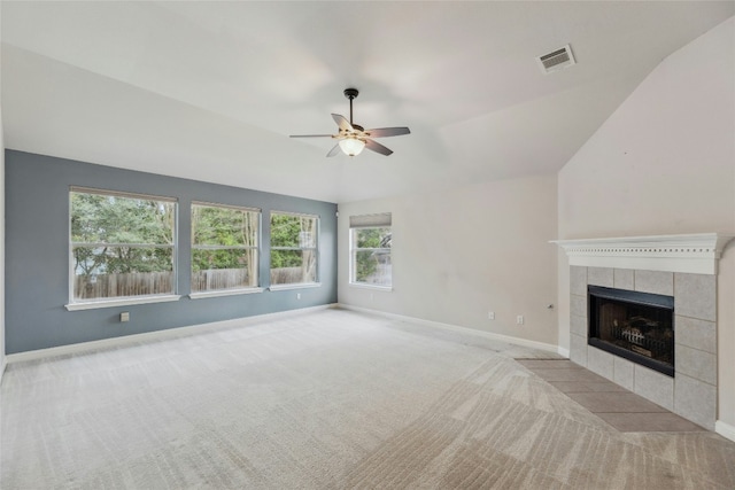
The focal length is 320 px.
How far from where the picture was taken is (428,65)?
108 inches

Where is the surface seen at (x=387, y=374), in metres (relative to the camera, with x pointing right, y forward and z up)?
(0.22, 3.51, -1.43)

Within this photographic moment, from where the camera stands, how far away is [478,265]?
202 inches

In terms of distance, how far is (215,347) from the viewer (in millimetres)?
4453

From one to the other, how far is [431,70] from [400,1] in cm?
82

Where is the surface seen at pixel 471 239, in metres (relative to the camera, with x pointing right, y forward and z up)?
(1.71, 5.21, 0.09)

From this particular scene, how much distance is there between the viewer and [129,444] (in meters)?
2.24

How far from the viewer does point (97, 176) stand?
4387 mm

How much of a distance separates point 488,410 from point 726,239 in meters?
2.25

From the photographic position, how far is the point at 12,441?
2246 mm

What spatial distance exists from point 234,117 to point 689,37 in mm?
4361

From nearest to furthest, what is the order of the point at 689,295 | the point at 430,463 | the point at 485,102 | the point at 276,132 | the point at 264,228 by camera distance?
the point at 430,463
the point at 689,295
the point at 485,102
the point at 276,132
the point at 264,228

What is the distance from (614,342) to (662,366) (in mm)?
637

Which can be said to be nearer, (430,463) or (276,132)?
(430,463)

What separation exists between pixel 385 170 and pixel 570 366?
3.82 meters

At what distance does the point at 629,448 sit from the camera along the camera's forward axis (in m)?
2.24

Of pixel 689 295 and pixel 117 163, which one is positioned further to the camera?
pixel 117 163

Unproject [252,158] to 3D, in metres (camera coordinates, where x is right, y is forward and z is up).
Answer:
(-1.79, 4.93, 1.34)

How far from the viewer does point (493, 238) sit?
495cm

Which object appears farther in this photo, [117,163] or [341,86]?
[117,163]

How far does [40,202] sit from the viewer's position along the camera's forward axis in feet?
13.1

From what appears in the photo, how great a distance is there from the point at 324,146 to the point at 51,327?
432cm

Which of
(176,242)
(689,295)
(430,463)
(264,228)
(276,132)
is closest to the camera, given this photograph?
(430,463)
